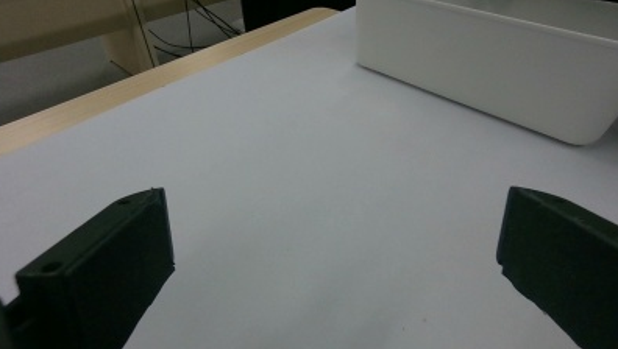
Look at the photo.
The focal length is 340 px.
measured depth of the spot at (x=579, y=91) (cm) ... 28.1
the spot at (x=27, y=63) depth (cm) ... 192.4
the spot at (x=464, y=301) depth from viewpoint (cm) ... 20.3
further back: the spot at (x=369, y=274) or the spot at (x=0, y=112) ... spot at (x=0, y=112)
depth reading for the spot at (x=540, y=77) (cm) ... 29.3
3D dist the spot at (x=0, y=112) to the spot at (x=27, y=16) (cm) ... 59.8
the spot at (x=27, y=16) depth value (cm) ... 121.5
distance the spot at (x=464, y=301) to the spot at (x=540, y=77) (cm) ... 21.4
